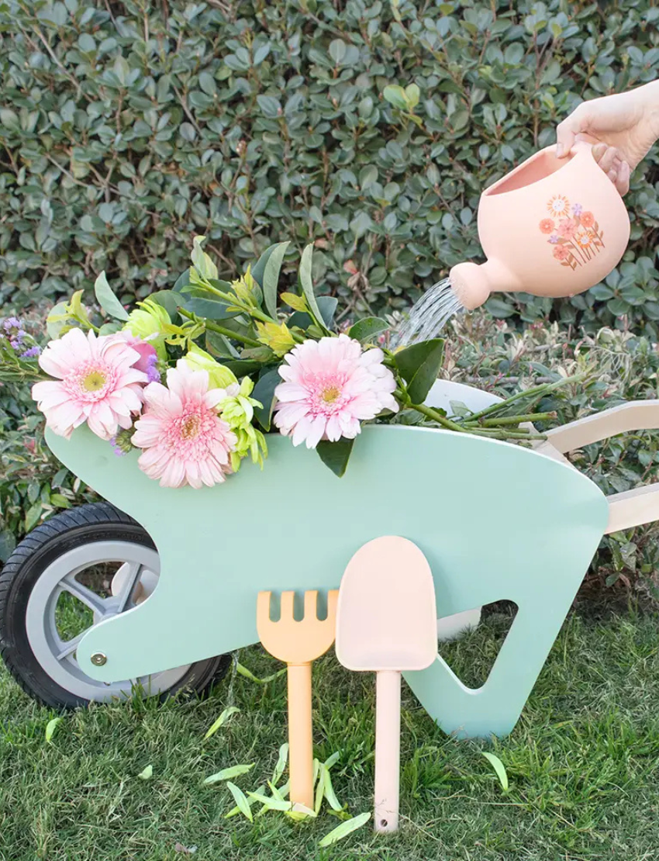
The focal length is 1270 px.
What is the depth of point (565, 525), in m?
1.010
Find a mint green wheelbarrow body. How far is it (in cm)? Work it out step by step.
Pixel: (326, 524)
Endpoints: (85, 482), (593, 550)
Size in pixels = √((593 − 85)² + (550 − 482)²) = 513 px
Real size ≈ 41.1 cm
Depth = focal length × real size ÷ size in pixels = 1270 × 41.1 ÷ 513 = 101.7 cm
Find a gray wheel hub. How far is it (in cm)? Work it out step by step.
Pixel: (101, 610)
Endpoints: (83, 697), (101, 542)
Size in pixels = √((101 − 83)² + (697 − 542)²) = 156 px
Real size ≈ 13.7 cm
Depth = focal length × real size ÷ size in pixels = 1270 × 13.7 ÷ 156 = 111.5 cm
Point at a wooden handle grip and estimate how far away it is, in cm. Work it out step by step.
Pixel: (387, 751)
Endpoints: (385, 830), (389, 672)
Size in pixels = √((389 − 385)² + (830 − 672)²) = 158 px
Real size ≈ 12.3 cm
Depth = focal length × real size ÷ size in pixels = 1270 × 12.3 ÷ 158 = 98.9 cm
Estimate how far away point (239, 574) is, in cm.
102.8
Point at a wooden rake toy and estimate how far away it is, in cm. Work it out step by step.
Pixel: (299, 673)
Endpoints: (294, 593), (305, 806)
Size in pixels = √((305 − 294)² + (806 − 593)²) = 213 px
Real size ≈ 16.8 cm
Depth = focal length × real size ÷ size in pixels = 1270 × 16.8 ÷ 213 = 100.2 cm
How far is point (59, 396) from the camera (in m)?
0.956
